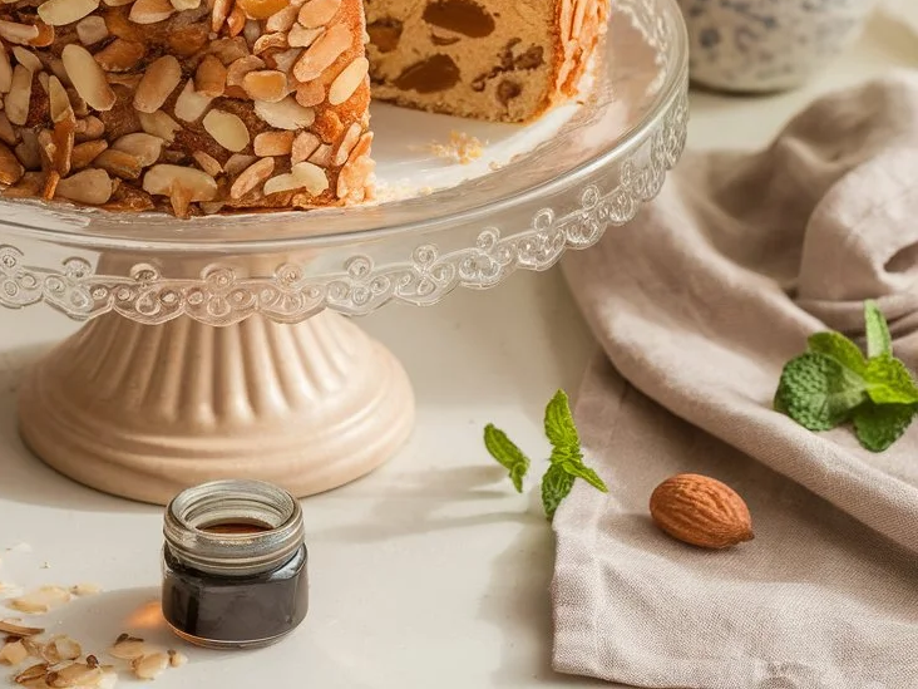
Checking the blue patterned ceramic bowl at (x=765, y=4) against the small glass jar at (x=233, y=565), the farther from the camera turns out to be the blue patterned ceramic bowl.
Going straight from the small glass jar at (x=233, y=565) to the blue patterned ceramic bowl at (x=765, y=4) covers 35.4 centimeters.
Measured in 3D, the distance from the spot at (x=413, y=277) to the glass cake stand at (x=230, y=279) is 5.0 centimeters.
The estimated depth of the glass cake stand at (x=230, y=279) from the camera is 86.3 centimeters.
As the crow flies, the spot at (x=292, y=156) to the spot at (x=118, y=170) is 4.8 centimeters.
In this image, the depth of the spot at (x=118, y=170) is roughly 87.2 centimeters.
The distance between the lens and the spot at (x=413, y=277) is 86.9 centimeters.
